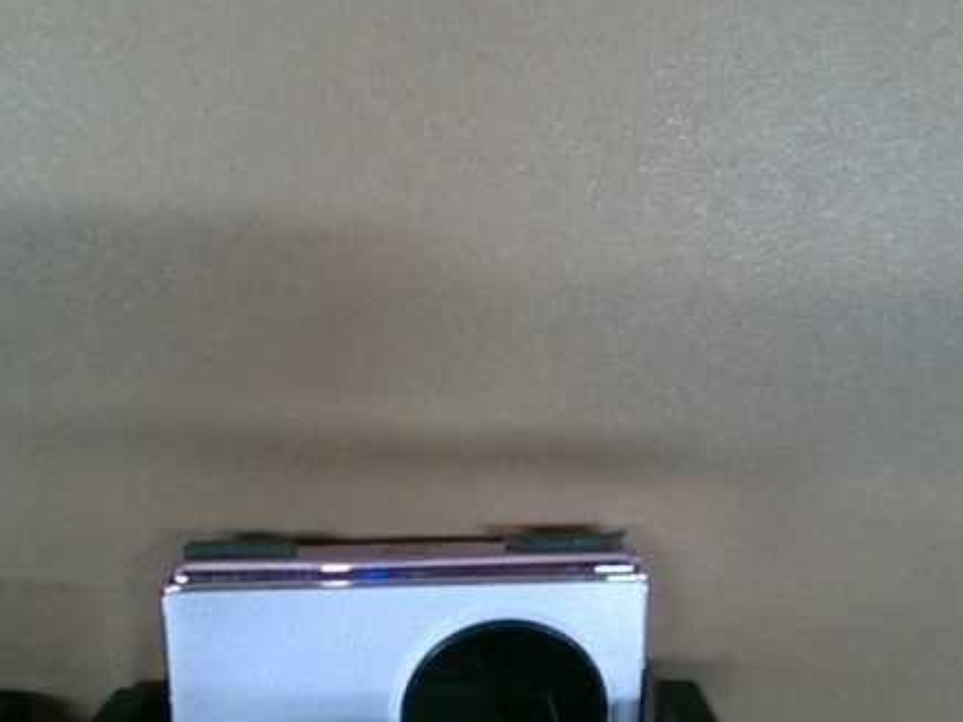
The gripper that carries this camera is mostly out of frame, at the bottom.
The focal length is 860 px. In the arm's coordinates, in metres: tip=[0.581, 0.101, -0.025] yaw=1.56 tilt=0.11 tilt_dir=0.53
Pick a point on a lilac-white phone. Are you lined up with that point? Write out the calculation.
Lilac-white phone: at (283, 720)
Going straight down, the gripper lands at: (412, 701)
Gap right in the image ≈ -0.019 m
Gap up in the image ≈ 0.015 m (measured in the arm's xy plane; from this camera angle, the point appears below the landing spot)
Image right, in the arm's axes = (cos(yaw), sin(yaw)) = (cos(1.56), sin(1.56)) = (0.011, 1.000)
Image up, in the arm's axes = (-sin(yaw), cos(yaw)) = (-1.000, 0.011)
Move = gap right × image right + gap up × image up = -0.019 × (0.011, 1.000) + 0.015 × (-1.000, 0.011) = (-0.015, -0.019) m
Goal = tip + move = (0.581, 0.101) + (-0.015, -0.019) = (0.566, 0.082) m
Distance to move = √((-0.015)² + (-0.019)²) = 0.024 m
Lined up (within 0.02 m)? 0.024 ≥ 0.02, so no
